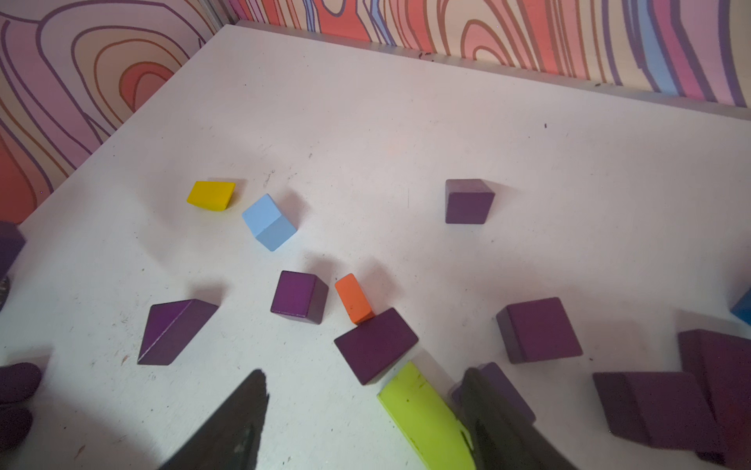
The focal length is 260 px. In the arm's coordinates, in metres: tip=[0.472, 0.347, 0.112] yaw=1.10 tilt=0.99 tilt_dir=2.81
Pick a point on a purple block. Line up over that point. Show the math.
Purple block: at (376, 345)
Spot straight below the gripper: (390, 389)
Offset right in the picture ≈ -0.006 m
Offset up in the picture ≈ 0.024 m
Picture right, in the arm's axes = (cos(yaw), sin(yaw)) = (cos(1.10), sin(1.10)) = (0.454, 0.891)
Picture up, in the arm's axes = (-sin(yaw), cos(yaw)) = (-0.891, 0.454)
Move = offset right · picture right + offset up · picture up = -0.006 · (0.454, 0.891) + 0.024 · (-0.891, 0.454) = (-0.024, 0.006) m
Goal = tip + move = (0.472, 0.347) + (-0.024, 0.006) = (0.448, 0.353) m
Length of the move = √((-0.024)² + 0.006²) = 0.025 m
Lined up before moving (within 0.02 m)? 0.025 ≥ 0.02, so no
